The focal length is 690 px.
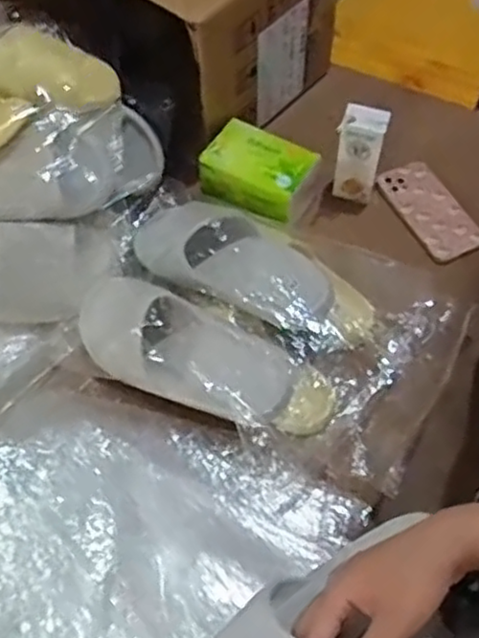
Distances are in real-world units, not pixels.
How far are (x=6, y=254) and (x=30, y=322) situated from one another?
0.08 metres

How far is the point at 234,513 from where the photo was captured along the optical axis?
68.6 centimetres

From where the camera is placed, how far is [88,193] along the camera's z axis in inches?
30.80

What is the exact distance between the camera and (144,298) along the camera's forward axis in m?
0.76

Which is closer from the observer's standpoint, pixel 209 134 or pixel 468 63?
pixel 209 134

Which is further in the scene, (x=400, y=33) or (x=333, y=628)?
(x=400, y=33)

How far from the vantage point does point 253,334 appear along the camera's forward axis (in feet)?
2.33

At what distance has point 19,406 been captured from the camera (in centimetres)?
75.2

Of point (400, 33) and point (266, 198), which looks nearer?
point (266, 198)

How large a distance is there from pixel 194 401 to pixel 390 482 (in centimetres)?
21.3

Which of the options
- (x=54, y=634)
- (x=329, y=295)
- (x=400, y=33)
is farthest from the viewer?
(x=400, y=33)

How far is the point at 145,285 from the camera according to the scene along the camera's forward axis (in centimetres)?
77.4

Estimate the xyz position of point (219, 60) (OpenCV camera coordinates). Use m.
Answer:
(-0.021, -0.294, 0.792)

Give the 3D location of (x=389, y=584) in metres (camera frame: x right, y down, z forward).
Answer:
(0.096, 0.169, 0.430)

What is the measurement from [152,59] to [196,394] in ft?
1.43

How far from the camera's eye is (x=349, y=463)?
2.339ft

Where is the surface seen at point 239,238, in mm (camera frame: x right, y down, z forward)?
(2, -88, 763)

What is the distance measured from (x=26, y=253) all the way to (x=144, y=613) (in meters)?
0.39

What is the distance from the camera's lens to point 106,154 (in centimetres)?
77.9

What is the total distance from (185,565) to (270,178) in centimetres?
44.7

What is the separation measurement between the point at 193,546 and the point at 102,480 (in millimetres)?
114

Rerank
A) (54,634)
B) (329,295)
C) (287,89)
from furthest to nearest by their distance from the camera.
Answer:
(287,89)
(329,295)
(54,634)

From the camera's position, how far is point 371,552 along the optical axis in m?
0.45
